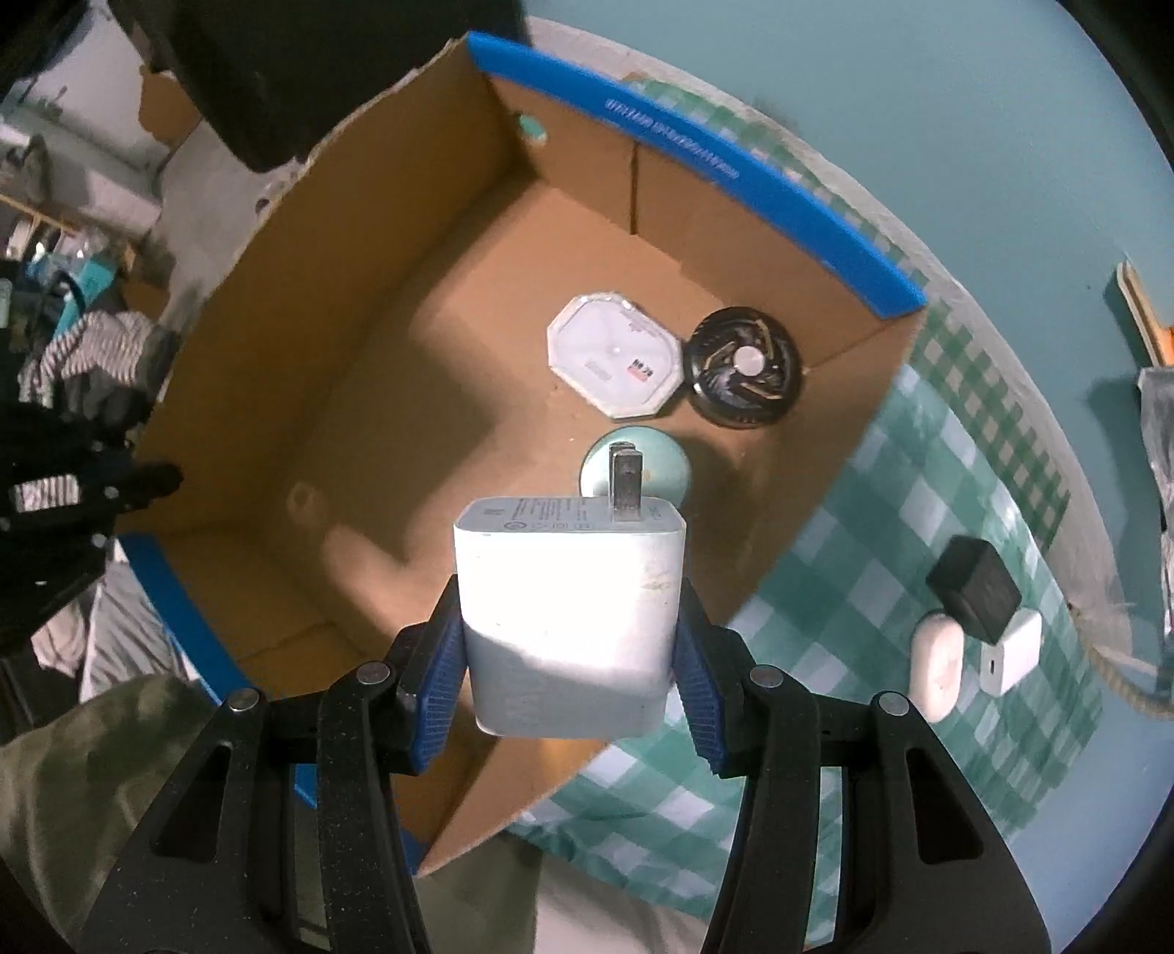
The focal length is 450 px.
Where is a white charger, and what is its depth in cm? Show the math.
Pixel: (569, 584)
Opposite edges: (462, 609), (680, 584)
Apparent size = √((680 - 462)² + (609 - 584)²) = 219 px
Real size ≈ 4.9 cm
Distance from the camera = focal length · real size / apparent size = 450 · 4.9 / 219 = 10.1 cm
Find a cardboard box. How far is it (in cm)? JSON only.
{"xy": [360, 382], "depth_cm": 24.6}
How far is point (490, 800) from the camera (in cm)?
15.4
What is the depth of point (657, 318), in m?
0.23
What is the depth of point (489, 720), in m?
0.10
